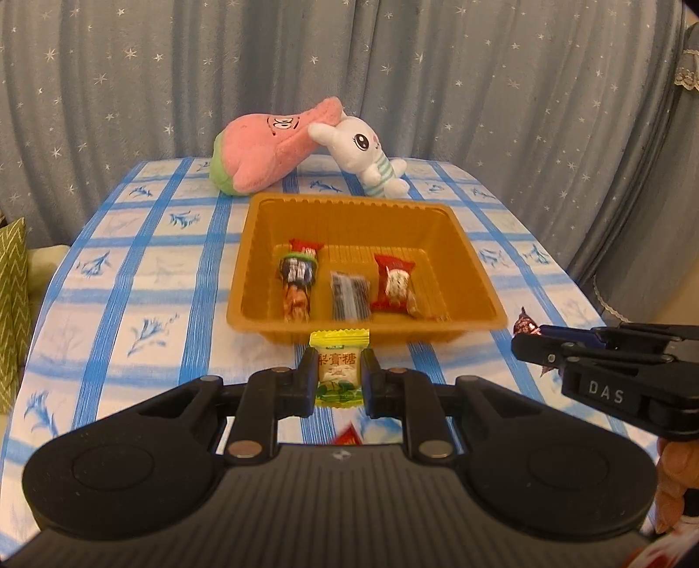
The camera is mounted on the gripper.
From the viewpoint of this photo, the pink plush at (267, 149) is 47.4 centimetres away.
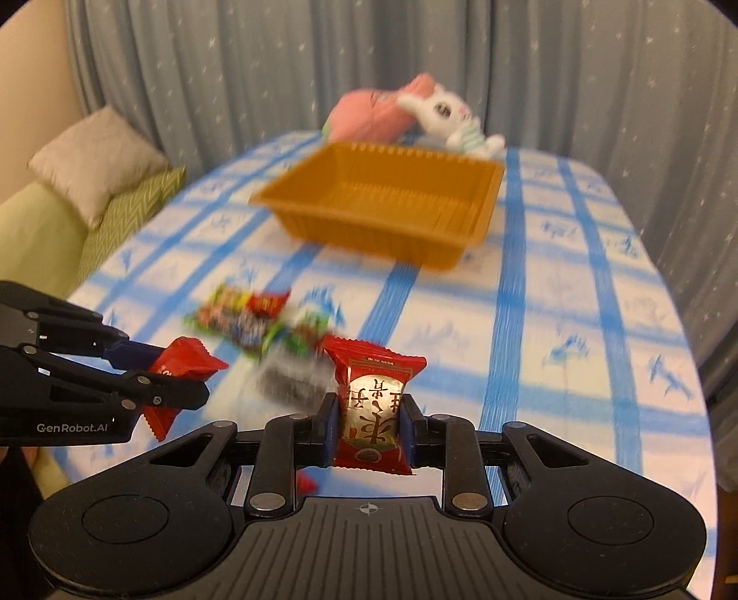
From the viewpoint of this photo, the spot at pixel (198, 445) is 7.6 centimetres away.
